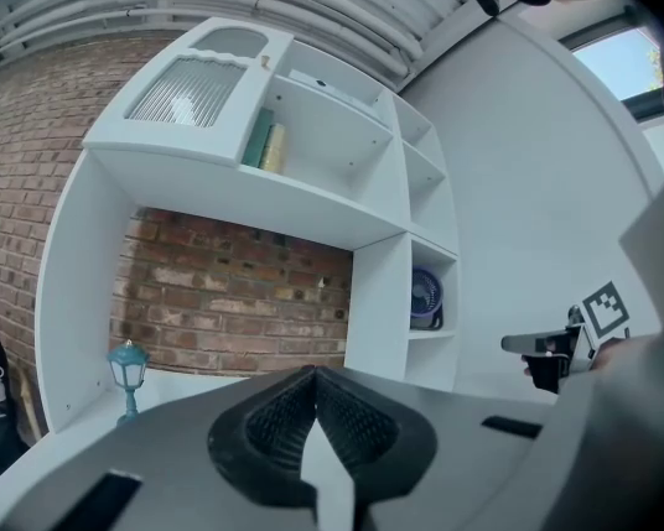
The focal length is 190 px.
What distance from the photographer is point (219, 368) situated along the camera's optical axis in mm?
463

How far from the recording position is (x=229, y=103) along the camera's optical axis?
26.0 centimetres

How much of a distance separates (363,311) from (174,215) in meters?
0.66

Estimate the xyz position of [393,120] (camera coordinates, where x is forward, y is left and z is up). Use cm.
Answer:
(54.3, -21.8, 49.4)

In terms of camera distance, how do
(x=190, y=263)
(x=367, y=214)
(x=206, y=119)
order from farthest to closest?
1. (x=190, y=263)
2. (x=367, y=214)
3. (x=206, y=119)

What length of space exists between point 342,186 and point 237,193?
455 millimetres

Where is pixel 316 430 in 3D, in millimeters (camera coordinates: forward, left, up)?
(357, 29, -392)

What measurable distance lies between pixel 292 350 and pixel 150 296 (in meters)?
0.48

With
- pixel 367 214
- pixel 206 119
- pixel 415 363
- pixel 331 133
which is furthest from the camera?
pixel 415 363

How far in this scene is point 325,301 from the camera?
0.68 m

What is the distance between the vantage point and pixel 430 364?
58.7 centimetres

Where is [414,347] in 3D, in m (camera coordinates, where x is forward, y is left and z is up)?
(0.664, -0.321, -0.311)

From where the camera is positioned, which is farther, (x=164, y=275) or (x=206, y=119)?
(x=164, y=275)

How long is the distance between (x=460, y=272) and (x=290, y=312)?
1.954 ft

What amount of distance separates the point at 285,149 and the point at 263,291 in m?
0.44

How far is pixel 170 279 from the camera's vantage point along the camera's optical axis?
43.0 centimetres

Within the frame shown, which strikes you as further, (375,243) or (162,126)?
(375,243)

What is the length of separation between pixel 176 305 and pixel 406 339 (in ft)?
2.05

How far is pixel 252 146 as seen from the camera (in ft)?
1.19

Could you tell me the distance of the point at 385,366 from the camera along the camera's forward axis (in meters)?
0.43

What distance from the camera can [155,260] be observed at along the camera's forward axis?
412mm

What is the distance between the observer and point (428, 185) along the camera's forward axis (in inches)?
28.56

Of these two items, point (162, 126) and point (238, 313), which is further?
point (238, 313)
